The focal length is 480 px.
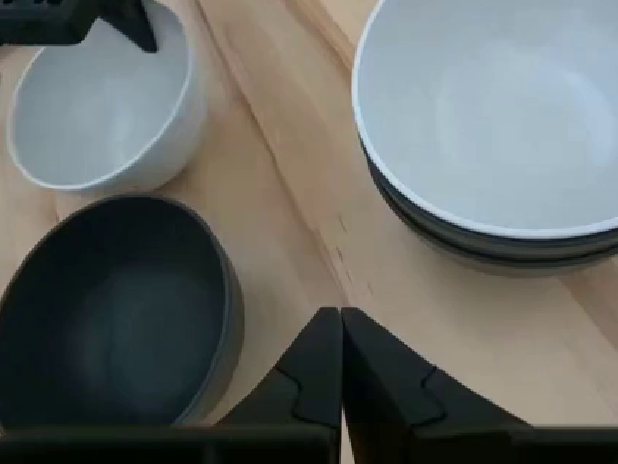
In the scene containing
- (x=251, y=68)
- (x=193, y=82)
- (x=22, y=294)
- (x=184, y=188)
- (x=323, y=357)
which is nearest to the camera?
(x=323, y=357)

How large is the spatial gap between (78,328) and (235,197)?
0.14 metres

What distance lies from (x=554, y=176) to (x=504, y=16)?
3.21 inches

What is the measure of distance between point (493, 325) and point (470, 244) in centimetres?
9.0

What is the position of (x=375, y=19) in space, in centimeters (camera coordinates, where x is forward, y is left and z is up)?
(20.9, -2.9, 9.2)

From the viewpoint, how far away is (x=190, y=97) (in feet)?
1.01

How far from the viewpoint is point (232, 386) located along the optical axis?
286 mm

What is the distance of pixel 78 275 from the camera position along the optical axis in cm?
29.3

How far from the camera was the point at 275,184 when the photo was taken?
1.114 feet

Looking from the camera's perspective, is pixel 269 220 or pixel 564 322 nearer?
pixel 564 322

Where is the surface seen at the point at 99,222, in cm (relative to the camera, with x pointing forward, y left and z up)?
(28.4, 12.7, 0.6)

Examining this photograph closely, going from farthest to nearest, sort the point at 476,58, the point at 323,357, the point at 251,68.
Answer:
the point at 251,68 > the point at 476,58 > the point at 323,357

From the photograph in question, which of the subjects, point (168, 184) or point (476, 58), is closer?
point (476, 58)

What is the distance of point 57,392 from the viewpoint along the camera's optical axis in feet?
0.89

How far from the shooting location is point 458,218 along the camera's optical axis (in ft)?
0.58

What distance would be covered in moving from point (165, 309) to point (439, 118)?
0.20m

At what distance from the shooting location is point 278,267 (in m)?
0.31

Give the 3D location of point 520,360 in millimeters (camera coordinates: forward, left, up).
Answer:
(248, -111, -67)

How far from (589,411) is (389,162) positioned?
6.16 inches

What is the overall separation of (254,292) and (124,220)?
0.303 ft

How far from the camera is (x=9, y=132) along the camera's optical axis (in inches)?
12.82

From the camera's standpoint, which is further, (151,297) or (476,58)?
(151,297)

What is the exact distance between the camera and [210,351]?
281mm
